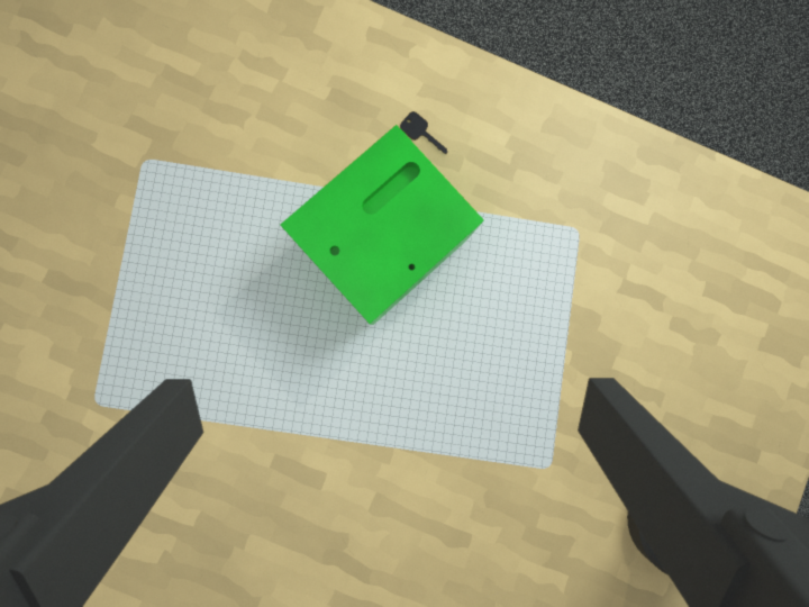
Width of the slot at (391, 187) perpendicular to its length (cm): 1.4
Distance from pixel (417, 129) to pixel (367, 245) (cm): 15.4
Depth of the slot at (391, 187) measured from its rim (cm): 0.9
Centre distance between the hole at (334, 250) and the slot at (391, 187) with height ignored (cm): 6.6
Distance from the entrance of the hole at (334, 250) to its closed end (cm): 0.6
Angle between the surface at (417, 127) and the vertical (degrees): 90
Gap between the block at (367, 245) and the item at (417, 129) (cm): 3.0
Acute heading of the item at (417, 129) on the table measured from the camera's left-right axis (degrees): 40
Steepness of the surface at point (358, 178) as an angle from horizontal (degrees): 0
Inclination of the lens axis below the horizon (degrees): 86
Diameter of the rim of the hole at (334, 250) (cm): 0.8
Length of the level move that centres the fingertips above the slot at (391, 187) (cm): 12.7
